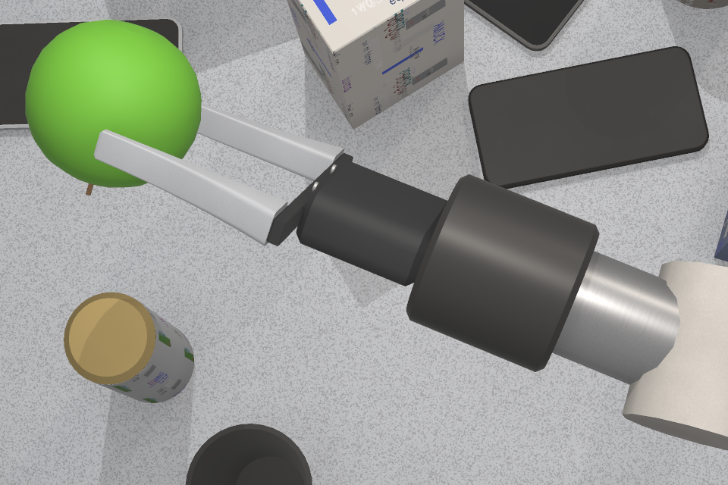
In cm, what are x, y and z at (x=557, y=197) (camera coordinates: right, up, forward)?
(12.7, 3.0, 99.0)

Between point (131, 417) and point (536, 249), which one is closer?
point (536, 249)

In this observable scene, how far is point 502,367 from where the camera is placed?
972mm

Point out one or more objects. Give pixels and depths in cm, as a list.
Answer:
- can (128, 348): 85.3 cm

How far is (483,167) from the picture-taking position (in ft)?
3.247

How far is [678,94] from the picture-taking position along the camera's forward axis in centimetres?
99.0

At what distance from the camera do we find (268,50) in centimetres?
102.2

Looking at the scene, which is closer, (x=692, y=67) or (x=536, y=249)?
(x=536, y=249)

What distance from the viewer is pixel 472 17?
1.017 meters

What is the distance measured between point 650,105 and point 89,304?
389mm

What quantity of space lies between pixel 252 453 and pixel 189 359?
0.241ft

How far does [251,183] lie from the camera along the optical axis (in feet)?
3.299

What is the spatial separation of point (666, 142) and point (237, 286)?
0.296 metres

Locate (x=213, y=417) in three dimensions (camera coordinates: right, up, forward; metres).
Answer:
(-0.097, -0.113, 0.978)

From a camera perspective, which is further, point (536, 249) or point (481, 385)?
point (481, 385)

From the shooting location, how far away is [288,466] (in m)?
0.964

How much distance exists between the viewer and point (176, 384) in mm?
951

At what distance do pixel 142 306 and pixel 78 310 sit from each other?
37 millimetres
